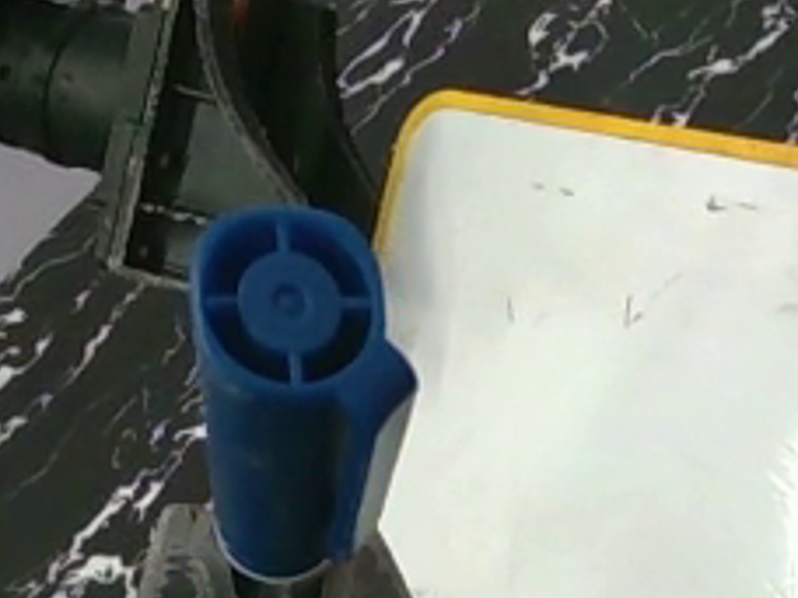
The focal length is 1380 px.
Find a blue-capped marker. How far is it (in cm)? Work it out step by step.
Pixel: (306, 382)
Opposite edges: (204, 401), (413, 380)
Size in pixels = √((413 - 204)² + (401 - 380)²) = 210 px
Actual size ≈ 1.3 cm
Distance = focal length · actual size / size in pixels = 1380 · 1.3 / 210 = 8.5 cm
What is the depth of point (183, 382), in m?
0.67
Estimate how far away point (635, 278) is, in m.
0.40
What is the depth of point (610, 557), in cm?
40.1
